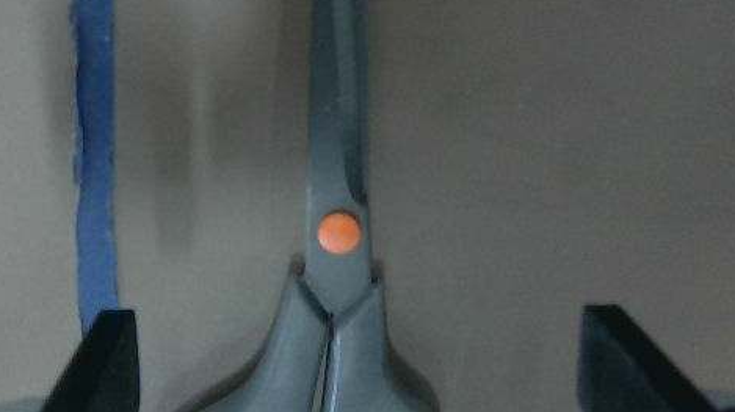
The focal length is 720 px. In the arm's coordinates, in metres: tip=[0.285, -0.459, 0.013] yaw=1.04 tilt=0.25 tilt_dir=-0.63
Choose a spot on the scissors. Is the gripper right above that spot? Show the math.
Scissors: at (329, 329)
Where the gripper would land: (349, 318)
Gap right in the image ≈ -0.005 m
Gap up in the image ≈ -0.005 m
Image right, in the arm's axes = (cos(yaw), sin(yaw)) = (cos(1.04), sin(1.04)) = (0.506, 0.862)
Image up, in the arm's axes = (-sin(yaw), cos(yaw)) = (-0.862, 0.506)
Move = gap right × image right + gap up × image up = -0.005 × (0.506, 0.862) + (-0.005) × (-0.862, 0.506) = (0.002, -0.007) m
Goal = tip + move = (0.285, -0.459) + (0.002, -0.007) = (0.287, -0.466) m
Length of the move = √(0.002² + (-0.007)²) = 0.007 m
Lined up (within 0.02 m)? 0.007 < 0.02, so yes
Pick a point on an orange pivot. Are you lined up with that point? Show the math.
Orange pivot: at (340, 232)
Where the gripper would land: (349, 318)
Gap right in the image ≈ -0.003 m
Gap up in the image ≈ 0.024 m
Image right, in the arm's axes = (cos(yaw), sin(yaw)) = (cos(1.04), sin(1.04)) = (0.506, 0.862)
Image up, in the arm's axes = (-sin(yaw), cos(yaw)) = (-0.862, 0.506)
Move = gap right × image right + gap up × image up = -0.003 × (0.506, 0.862) + 0.024 × (-0.862, 0.506) = (-0.022, 0.010) m
Goal = tip + move = (0.285, -0.459) + (-0.022, 0.010) = (0.263, -0.449) m
Length of the move = √((-0.022)² + 0.010²) = 0.024 m
Lined up (within 0.02 m)? 0.024 ≥ 0.02, so no
